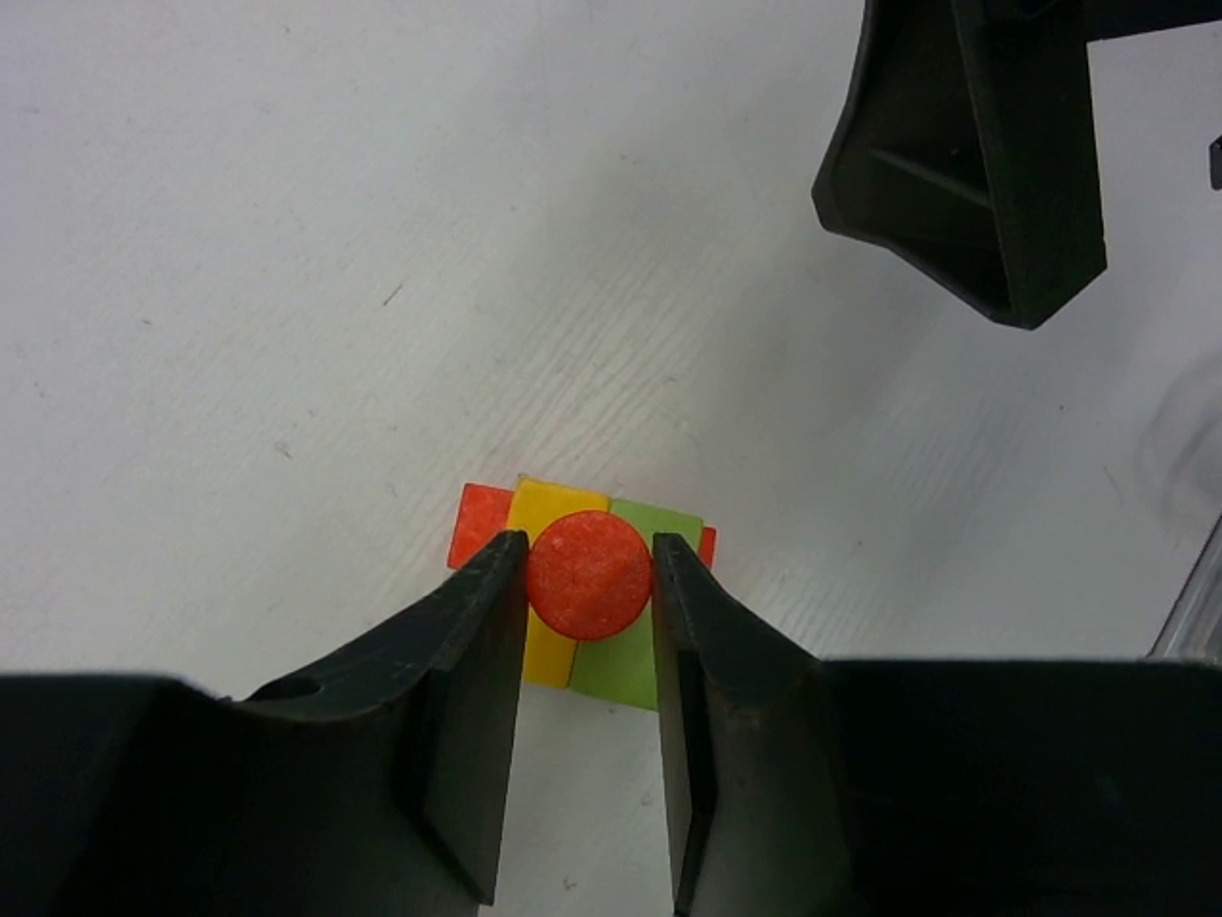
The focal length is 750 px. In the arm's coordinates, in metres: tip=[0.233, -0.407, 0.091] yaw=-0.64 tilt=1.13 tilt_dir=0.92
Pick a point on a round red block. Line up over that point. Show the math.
Round red block: at (589, 579)
Going straight down, the gripper lands at: (582, 587)
Gap right in the picture ≈ 0.001 m
Gap up in the picture ≈ 0.001 m
Picture right, in the arm's axes = (cos(yaw), sin(yaw)) = (cos(-0.64), sin(-0.64)) = (0.802, -0.597)
Picture up, in the arm's axes = (-sin(yaw), cos(yaw)) = (0.597, 0.802)
Move = gap right · picture right + gap up · picture up = 0.001 · (0.802, -0.597) + 0.001 · (0.597, 0.802) = (0.001, 0.000) m
Goal = tip + move = (0.233, -0.407) + (0.001, 0.000) = (0.234, -0.407) m
Length of the move = √(0.001² + 0.000²) = 0.001 m
Lined up to begin with (within 0.02 m)? 0.001 < 0.02, so yes
